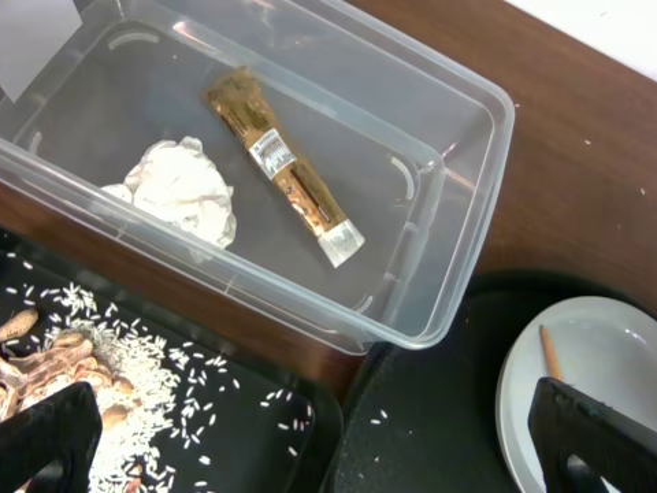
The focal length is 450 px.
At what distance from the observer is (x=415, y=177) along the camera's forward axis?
378 mm

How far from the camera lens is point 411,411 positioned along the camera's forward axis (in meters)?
0.323

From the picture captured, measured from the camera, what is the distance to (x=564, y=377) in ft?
1.164

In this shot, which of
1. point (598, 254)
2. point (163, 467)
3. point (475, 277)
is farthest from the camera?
point (598, 254)

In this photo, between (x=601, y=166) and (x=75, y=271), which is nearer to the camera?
(x=75, y=271)

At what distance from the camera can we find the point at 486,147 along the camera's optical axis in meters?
0.295

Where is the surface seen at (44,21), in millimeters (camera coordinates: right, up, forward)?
(-190, 151, 291)

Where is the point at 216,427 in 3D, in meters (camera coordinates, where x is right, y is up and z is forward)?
(-0.074, -0.120, 0.291)

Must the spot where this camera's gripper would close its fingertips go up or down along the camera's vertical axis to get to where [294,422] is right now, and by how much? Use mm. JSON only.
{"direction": "down", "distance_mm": 86}

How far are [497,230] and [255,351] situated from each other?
9.10 inches

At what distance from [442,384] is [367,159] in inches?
7.38

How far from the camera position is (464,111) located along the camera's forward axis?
1.045 feet

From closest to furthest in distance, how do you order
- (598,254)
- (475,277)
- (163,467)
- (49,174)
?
1. (49,174)
2. (163,467)
3. (475,277)
4. (598,254)

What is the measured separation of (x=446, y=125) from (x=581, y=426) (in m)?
0.293

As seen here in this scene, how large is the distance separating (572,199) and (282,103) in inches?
11.09

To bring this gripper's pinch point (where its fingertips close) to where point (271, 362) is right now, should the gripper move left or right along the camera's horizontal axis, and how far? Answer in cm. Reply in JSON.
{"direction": "left", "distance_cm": 3.5}

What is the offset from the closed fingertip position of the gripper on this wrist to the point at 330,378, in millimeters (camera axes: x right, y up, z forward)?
(4, -61, 223)

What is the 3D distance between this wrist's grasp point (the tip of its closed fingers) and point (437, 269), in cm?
20.1

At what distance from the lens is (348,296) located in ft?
1.102

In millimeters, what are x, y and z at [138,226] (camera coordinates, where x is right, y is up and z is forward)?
(-99, 10, 230)

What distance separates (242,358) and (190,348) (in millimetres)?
36

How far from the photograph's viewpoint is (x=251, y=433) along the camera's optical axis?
0.295m

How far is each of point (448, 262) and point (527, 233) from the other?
0.551 ft

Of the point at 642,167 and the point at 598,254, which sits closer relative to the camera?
the point at 598,254

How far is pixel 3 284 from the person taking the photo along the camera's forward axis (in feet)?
0.937

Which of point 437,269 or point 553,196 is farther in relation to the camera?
point 553,196

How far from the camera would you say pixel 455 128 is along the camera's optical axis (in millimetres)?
339
